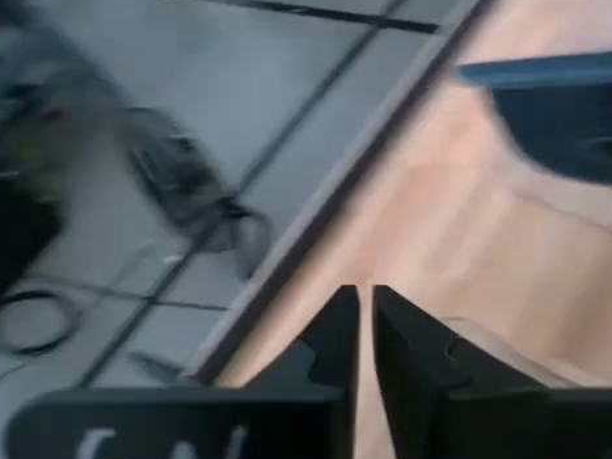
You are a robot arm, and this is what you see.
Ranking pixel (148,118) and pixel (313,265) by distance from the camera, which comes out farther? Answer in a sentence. It would be pixel (148,118).
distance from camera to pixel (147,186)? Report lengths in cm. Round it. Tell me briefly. About 152 centimetres from the camera.
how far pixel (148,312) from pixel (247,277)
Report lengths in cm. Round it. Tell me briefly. Roughly 44 centimetres.
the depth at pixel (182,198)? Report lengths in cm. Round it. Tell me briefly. Close to 146 centimetres.
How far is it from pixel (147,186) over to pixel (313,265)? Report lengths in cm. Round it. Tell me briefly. Estimated: 121 centimetres.
